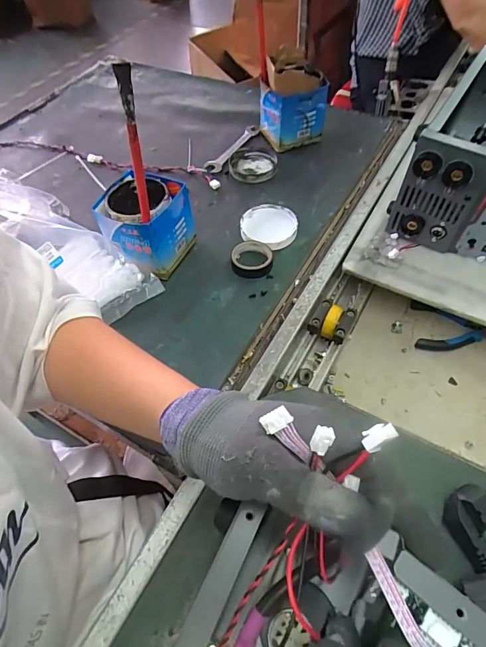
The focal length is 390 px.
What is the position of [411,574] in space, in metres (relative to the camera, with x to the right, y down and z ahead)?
(0.091, 0.136, 0.210)

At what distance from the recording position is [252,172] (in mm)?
680

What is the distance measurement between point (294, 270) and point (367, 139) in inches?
14.45

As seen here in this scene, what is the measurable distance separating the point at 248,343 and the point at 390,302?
25.3cm

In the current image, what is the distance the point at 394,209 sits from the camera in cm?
56.7

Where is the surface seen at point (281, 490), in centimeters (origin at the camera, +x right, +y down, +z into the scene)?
(2.0, 8.7, 20.1)

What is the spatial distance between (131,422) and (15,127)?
81.5 cm

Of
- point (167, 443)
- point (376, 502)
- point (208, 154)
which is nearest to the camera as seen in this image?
point (376, 502)

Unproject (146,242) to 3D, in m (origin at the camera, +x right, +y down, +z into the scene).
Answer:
(-0.123, -0.103, 0.493)

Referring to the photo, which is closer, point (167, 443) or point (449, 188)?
point (167, 443)

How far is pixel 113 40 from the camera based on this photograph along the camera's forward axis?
2210 millimetres

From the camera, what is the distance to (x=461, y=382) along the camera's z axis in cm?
52.6

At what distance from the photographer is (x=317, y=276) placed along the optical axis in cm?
54.2

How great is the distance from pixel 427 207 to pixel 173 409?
1.503 ft

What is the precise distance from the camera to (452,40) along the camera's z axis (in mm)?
978

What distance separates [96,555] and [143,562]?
2.01 inches

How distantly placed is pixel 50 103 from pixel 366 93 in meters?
0.883

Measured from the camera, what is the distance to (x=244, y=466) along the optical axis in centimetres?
20.4

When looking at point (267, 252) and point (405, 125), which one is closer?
point (267, 252)

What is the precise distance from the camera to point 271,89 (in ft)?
2.187

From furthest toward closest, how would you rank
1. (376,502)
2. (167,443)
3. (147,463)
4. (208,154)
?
(208,154) > (147,463) > (167,443) > (376,502)

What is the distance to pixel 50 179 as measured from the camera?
71.0 centimetres

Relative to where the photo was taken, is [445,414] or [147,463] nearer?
[445,414]
